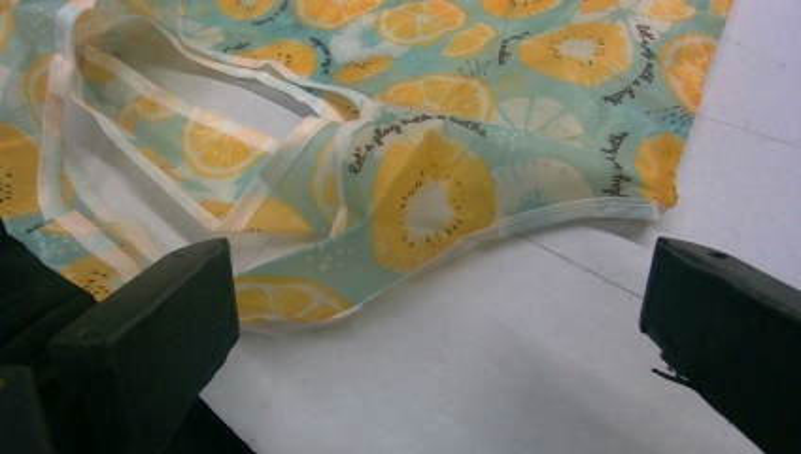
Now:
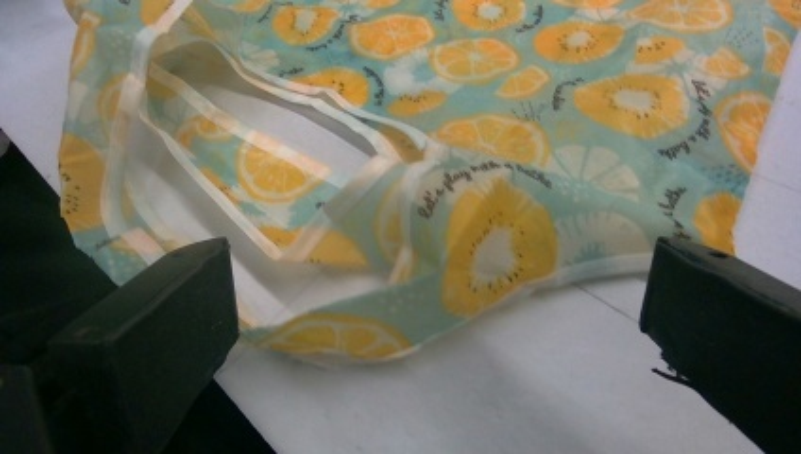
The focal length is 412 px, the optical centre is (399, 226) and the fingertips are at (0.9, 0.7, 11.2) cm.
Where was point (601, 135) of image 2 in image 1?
[545, 85]
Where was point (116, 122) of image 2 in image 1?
[47, 105]
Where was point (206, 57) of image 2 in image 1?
[149, 38]
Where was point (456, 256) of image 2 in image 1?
[385, 209]
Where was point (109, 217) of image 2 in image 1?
[47, 203]
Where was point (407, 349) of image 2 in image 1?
[347, 309]
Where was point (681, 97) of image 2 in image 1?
[625, 42]
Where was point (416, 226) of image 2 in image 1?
[347, 183]
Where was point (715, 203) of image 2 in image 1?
[657, 145]
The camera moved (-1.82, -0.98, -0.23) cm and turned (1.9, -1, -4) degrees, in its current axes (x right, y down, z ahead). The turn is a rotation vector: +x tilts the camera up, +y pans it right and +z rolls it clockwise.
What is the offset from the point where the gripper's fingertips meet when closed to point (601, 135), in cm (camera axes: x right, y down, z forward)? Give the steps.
Same point in image 1: (545, 85)
Lens distortion: small
Without the rotation = (545, 85) rotated by (-1.9, 1, 4) degrees = (561, 110)
Parallax in x = 561 - 601 = -40 px
Pixels from centre = 561 - 399 = 162 px
Depth = (focal length * move right - pixels from centre * move ahead) / parallax = (412 * (-1.82) - 162 * (-0.23)) / (-40) = (-749.84 - (-37.26)) / (-40) = -712.58 / (-40) = 17.8 cm
Right of the camera = (x - centre x) * depth / focal length = (601 - 399) * 17.8 / 412 = 8.7 cm
Down from the camera = (y - centre y) * depth / focal length = (135 - 226) * 17.8 / 412 = -3.9 cm
From the fingertips = (right, down, depth) - fingertips = (8.7, -3.9, 17.8) - (0.9, 0.7, 11.2) = (7.8, -4.6, 6.6) cm
Between the fingers? no
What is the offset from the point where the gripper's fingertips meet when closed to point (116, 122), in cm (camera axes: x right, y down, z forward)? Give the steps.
Same point in image 1: (47, 105)
Lens distortion: small
Without the rotation = (47, 105) rotated by (-1.9, 1, 4) degrees = (71, 98)
Parallax in x = 71 - 116 = -45 px
Pixels from centre = 71 - 399 = -328 px
Depth = (focal length * move right - pixels from centre * move ahead) / parallax = (412 * (-1.82) - (-328) * (-0.23)) / (-45) = (-749.84 - 75.44) / (-45) = -825.28 / (-45) = 18.3 cm
Right of the camera ~ -12.7 cm
Down from the camera ~ -4.7 cm
From the fingertips = (right, down, depth) - fingertips = (-12.7, -4.7, 18.3) - (0.9, 0.7, 11.2) = (-13.6, -5.4, 7.1) cm
Between the fingers? no
